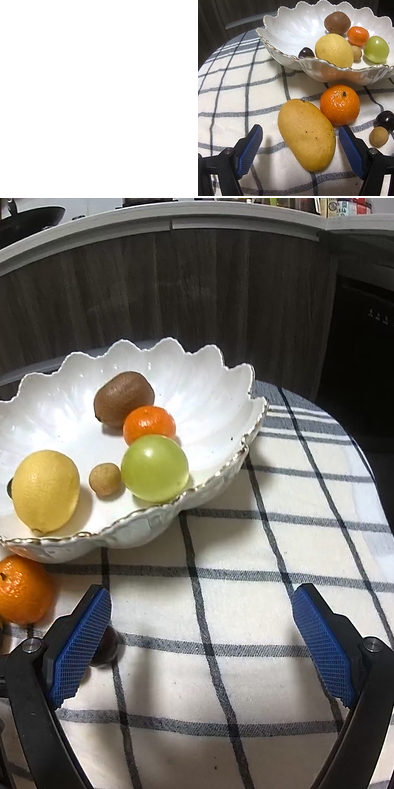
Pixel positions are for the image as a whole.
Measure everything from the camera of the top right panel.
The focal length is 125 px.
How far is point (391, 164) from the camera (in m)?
0.057
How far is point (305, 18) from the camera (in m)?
0.272
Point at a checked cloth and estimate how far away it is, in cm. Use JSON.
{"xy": [231, 98], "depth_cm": 17.8}
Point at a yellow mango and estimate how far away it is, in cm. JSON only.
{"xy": [307, 134], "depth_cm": 10.6}
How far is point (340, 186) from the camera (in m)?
0.097
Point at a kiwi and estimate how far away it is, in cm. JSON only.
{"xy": [337, 23], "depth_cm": 22.2}
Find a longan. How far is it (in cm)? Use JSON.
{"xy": [379, 136], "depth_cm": 11.0}
